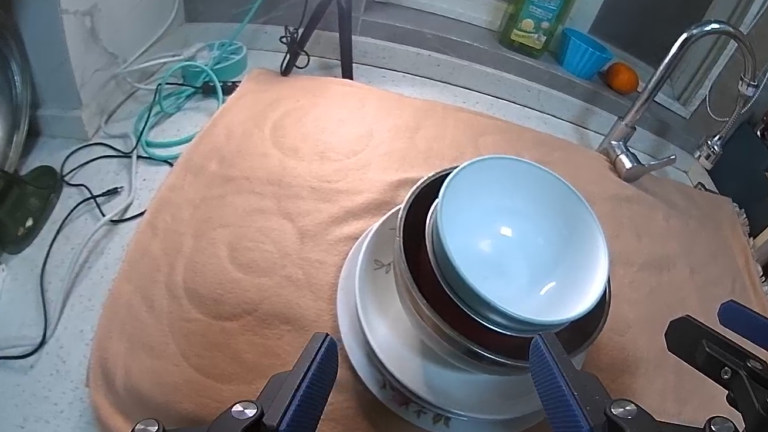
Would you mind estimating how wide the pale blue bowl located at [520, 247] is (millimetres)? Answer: 106 millimetres.
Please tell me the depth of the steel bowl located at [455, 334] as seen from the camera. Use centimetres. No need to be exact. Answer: 17 centimetres.
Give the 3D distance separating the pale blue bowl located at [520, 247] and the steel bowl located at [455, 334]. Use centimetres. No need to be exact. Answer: 8 centimetres.
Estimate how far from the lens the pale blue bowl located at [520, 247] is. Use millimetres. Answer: 216 millimetres.
